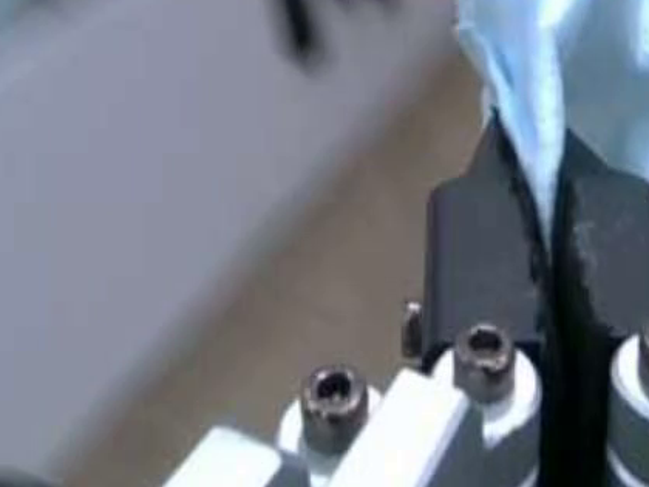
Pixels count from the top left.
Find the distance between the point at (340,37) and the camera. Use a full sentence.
The range from the camera to the point at (340,37) is 134.1 centimeters.
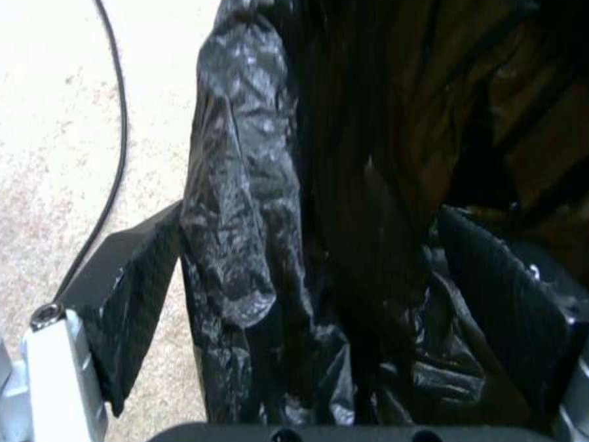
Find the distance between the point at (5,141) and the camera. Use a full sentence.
The range from the camera to the point at (5,141) is 40.9 centimeters.
